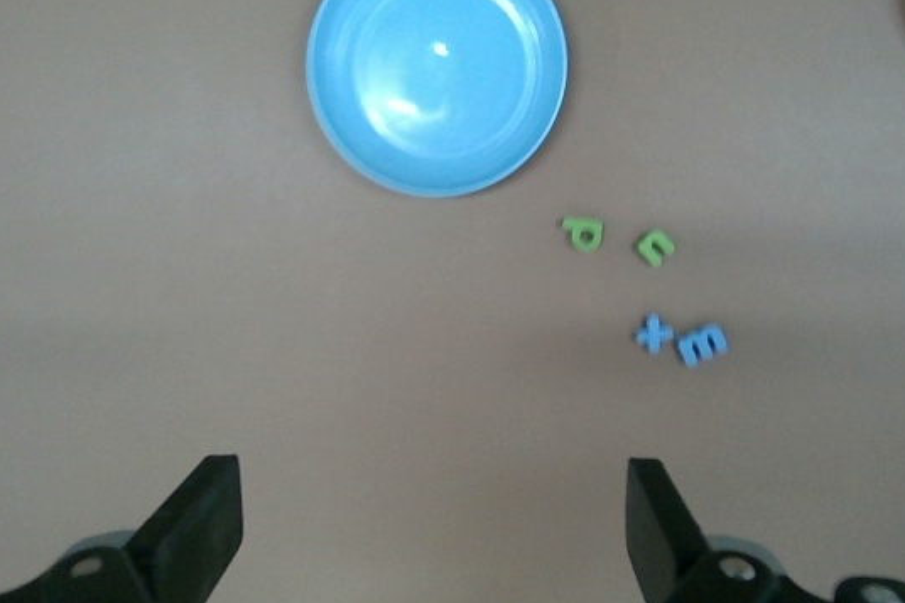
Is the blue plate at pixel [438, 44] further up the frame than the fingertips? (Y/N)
Y

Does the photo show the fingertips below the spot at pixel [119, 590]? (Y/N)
N

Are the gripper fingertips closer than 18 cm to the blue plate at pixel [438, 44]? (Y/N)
N

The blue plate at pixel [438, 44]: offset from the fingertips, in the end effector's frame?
left 1.9 cm, then up 19.1 cm, then forward 37.4 cm

